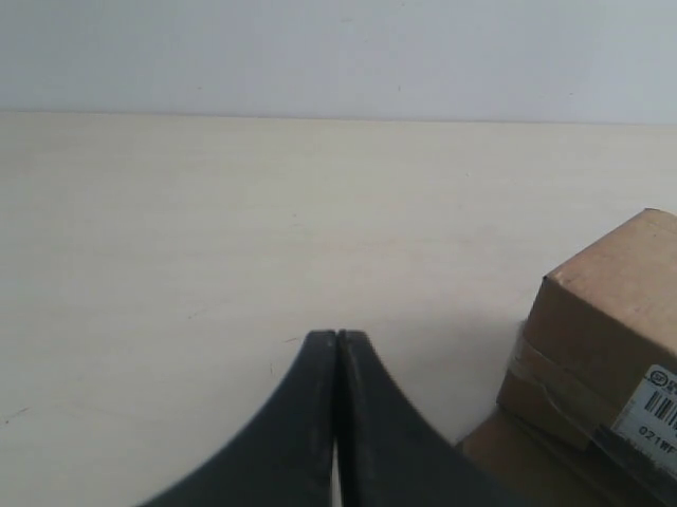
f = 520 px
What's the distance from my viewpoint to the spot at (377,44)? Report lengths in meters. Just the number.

0.655

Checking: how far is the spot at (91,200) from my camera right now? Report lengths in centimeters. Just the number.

48.4

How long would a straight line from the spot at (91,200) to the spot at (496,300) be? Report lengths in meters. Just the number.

0.370

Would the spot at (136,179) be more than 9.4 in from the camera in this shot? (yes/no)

Yes

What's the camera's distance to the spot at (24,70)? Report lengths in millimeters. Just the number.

601

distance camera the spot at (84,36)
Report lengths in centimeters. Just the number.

58.9

